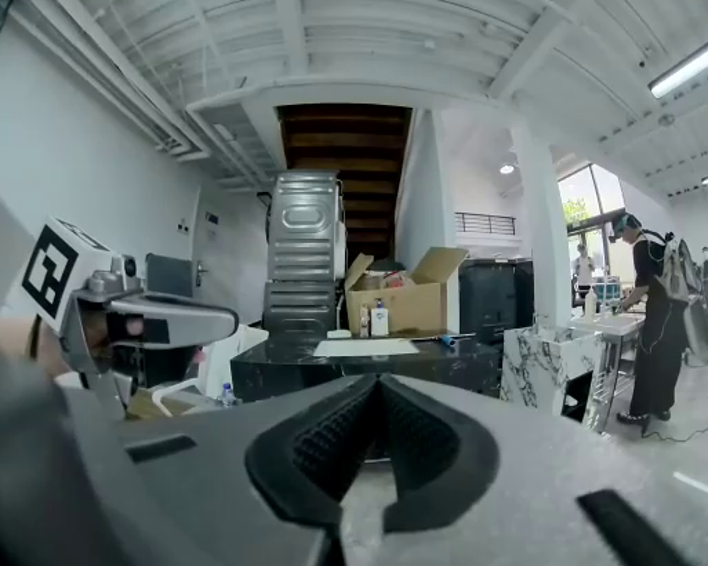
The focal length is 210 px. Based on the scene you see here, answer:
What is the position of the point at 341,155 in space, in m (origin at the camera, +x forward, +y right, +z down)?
(2.063, -0.162, -1.399)

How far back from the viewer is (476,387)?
66.1 centimetres

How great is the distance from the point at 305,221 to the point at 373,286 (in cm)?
66.2

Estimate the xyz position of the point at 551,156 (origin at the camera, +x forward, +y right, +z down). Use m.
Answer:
(1.165, 1.717, -1.119)

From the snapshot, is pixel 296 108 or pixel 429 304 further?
pixel 296 108

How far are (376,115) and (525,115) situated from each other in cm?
142.5

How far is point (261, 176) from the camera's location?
2618mm

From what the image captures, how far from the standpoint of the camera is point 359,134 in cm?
185.7

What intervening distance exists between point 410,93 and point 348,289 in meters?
1.627

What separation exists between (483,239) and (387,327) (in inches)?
185.04

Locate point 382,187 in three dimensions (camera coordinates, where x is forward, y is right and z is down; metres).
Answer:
(2.309, 0.330, -1.145)

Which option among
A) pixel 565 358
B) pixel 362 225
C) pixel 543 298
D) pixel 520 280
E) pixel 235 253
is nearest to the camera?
pixel 565 358

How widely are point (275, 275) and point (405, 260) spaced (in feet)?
5.483

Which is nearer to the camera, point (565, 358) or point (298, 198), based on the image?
point (565, 358)

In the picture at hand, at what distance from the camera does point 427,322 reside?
1.163m

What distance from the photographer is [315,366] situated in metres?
0.672

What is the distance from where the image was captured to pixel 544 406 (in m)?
0.737

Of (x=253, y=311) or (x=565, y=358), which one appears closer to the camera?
(x=565, y=358)

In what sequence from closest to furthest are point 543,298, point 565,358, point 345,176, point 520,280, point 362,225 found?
1. point 565,358
2. point 543,298
3. point 520,280
4. point 345,176
5. point 362,225

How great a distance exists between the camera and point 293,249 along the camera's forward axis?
4.666ft

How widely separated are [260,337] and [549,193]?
2.308 meters

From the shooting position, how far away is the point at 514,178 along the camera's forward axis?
3.673m

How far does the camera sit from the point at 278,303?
4.640 ft
